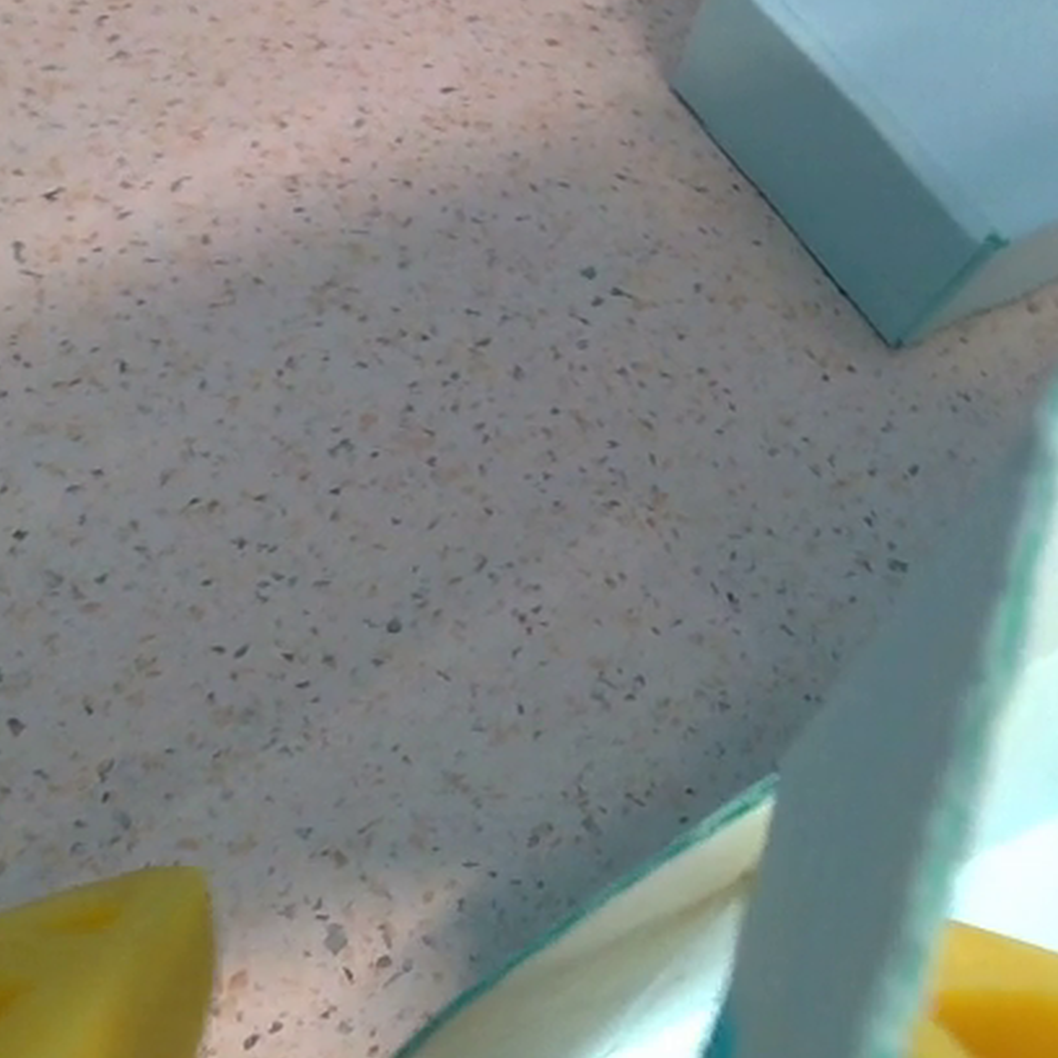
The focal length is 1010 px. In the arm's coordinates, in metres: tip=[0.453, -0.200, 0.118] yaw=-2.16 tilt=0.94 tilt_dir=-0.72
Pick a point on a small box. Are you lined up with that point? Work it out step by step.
Small box: pixel (965, 112)
Spot straight below the gripper: (380, 987)
Error right in the picture: about 0.132 m
Error up in the picture: about 0.199 m
Picture right, in the arm's axes = (cos(yaw), sin(yaw)) = (cos(-2.16), sin(-2.16)) = (-0.556, -0.831)
Picture up, in the arm's axes = (-sin(yaw), cos(yaw)) = (0.831, -0.556)
Move = error right * picture right + error up * picture up = 0.132 * (-0.556, -0.831) + 0.199 * (0.831, -0.556) = (0.092, -0.220) m
Target = tip + move = (0.453, -0.200) + (0.092, -0.220) = (0.545, -0.420) m
Distance to move = sqrt(0.092^2 + (-0.220)^2) = 0.238 m
Lined up (within 0.02 m)? 0.238 >= 0.02, so no
